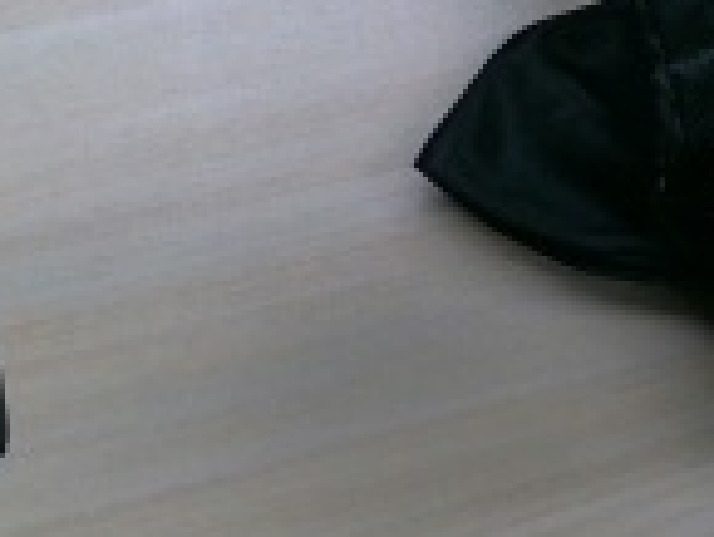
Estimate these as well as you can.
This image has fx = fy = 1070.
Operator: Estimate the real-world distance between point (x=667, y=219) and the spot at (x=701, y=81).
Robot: approximately 2.3 cm
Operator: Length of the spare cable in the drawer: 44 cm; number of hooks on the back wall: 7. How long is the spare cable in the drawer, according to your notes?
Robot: 44 cm
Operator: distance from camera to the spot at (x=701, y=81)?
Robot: approximately 14.1 cm
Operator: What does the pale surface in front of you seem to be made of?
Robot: It looks like light wood or a wood-effect laminate.
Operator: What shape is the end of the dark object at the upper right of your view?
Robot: It tapers to a point with curved sides.
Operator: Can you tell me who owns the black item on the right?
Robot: No, the photo can't show that.
